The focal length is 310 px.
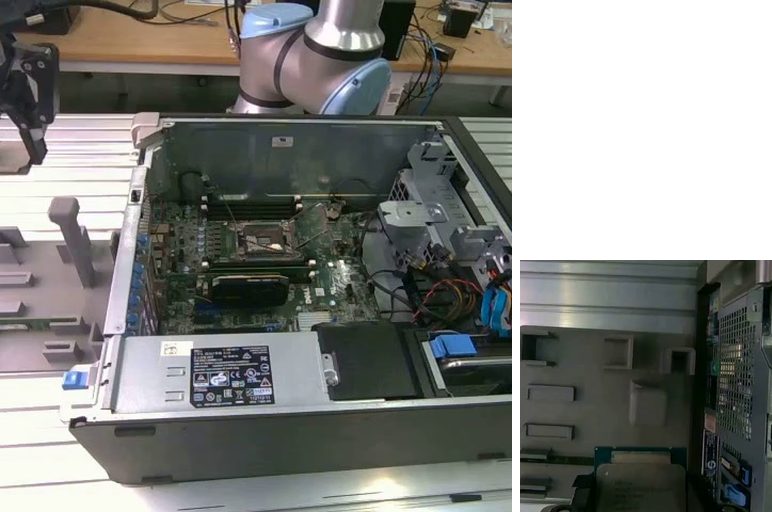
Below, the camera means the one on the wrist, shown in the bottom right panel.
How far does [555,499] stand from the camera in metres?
0.385

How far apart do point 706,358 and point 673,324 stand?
5.7 cm

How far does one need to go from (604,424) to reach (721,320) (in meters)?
0.180

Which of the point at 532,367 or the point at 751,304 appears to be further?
the point at 532,367

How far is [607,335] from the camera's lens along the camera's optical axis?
33.7cm

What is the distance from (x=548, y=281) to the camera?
1.202ft

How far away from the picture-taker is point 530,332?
33.0 centimetres

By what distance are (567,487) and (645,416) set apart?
0.194 metres

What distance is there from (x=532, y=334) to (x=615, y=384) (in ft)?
0.371

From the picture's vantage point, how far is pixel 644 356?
1.239 ft

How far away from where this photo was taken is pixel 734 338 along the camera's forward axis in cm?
29.3

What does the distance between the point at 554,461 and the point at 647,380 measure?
0.147 metres

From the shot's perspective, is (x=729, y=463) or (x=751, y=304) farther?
(x=729, y=463)

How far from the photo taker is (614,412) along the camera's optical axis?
1.242ft

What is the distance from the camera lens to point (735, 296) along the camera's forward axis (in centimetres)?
29.2

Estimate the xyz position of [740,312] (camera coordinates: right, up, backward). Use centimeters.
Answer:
(8.4, 6.5, -27.9)

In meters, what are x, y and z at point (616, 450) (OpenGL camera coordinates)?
(-0.014, -0.030, -0.148)

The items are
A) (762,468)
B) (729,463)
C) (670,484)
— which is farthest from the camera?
(729,463)

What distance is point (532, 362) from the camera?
0.330 meters

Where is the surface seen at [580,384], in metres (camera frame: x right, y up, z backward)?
(-0.079, 0.002, -0.372)

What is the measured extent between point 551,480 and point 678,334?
236 millimetres

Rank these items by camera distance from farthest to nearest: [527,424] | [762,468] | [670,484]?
[527,424] > [762,468] > [670,484]
